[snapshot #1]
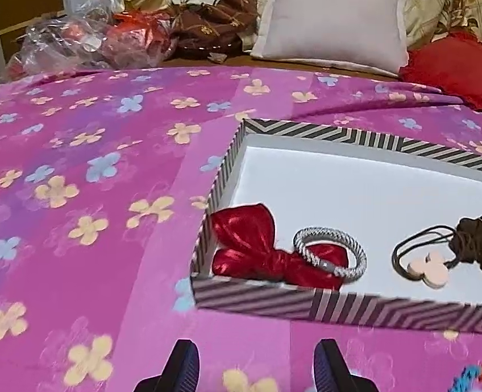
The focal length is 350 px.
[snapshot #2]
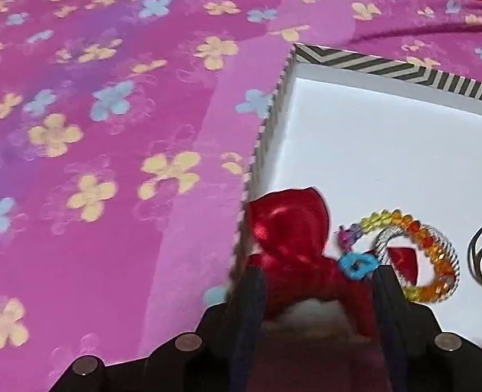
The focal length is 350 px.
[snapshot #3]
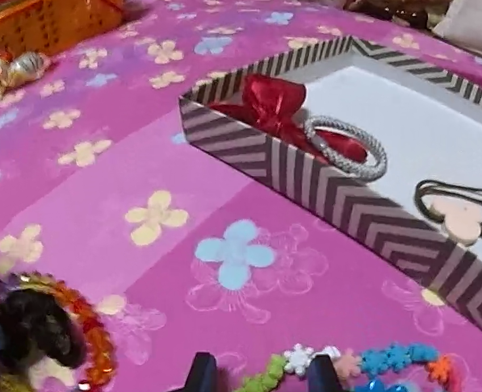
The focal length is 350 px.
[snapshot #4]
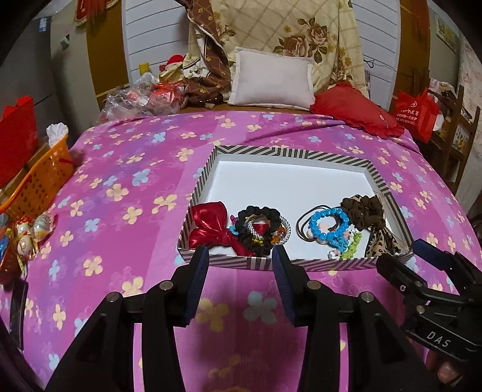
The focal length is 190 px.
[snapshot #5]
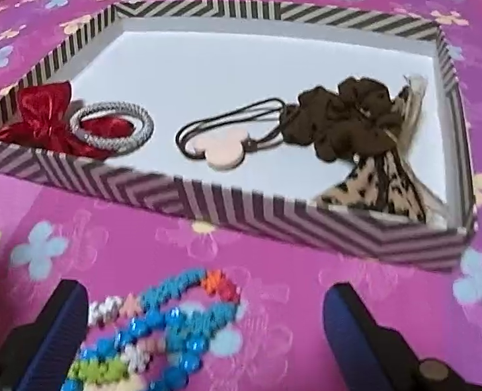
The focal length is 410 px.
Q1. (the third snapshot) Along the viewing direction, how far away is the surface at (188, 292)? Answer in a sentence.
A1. It's 15.4cm away.

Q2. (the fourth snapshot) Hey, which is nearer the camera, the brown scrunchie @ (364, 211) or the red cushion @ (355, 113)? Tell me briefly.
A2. The brown scrunchie, I think.

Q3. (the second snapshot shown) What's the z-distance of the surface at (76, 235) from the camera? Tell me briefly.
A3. 22.1cm, roughly.

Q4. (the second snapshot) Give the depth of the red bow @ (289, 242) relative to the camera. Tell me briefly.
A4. Depth: 18.3cm.

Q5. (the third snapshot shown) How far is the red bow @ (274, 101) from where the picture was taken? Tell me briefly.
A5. Depth: 23.7cm.

